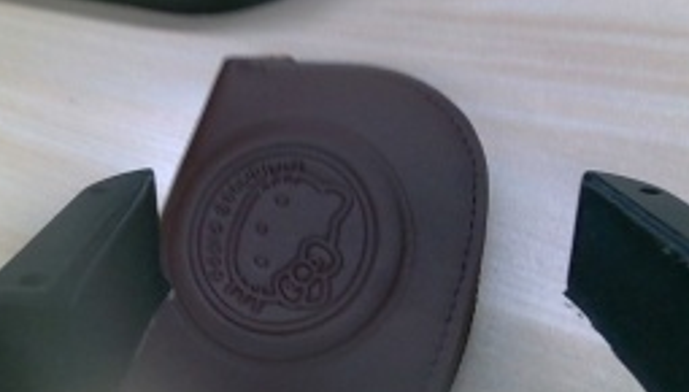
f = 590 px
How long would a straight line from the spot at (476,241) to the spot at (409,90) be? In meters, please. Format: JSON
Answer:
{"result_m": 0.044}
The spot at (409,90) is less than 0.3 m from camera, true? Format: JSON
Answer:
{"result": true}
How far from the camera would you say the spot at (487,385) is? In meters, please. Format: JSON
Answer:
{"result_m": 0.153}
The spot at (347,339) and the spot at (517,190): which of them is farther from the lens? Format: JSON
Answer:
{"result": "spot at (517,190)"}
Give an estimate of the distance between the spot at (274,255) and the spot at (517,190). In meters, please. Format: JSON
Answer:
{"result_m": 0.071}
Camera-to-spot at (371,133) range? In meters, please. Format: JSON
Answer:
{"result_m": 0.154}
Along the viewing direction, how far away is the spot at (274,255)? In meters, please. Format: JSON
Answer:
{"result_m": 0.148}
